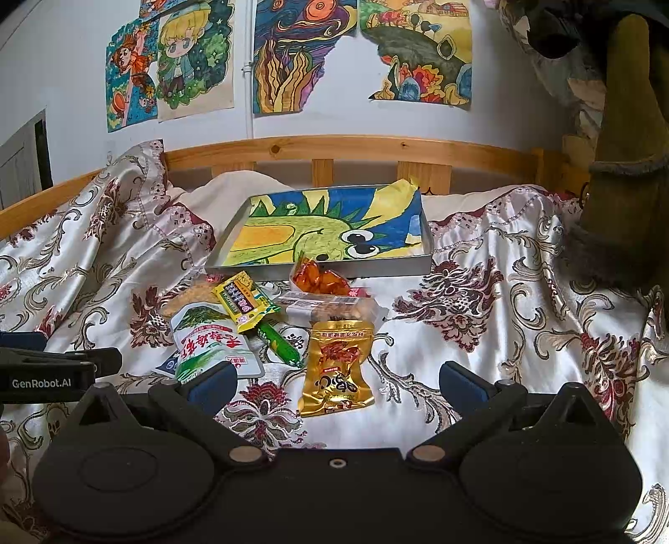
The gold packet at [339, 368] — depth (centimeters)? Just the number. 27.2
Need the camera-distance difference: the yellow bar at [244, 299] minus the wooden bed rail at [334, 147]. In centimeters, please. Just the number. -25.4
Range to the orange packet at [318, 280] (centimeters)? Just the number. 41.2
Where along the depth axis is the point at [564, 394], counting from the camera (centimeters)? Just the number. 7.1
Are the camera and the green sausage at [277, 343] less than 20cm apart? No.
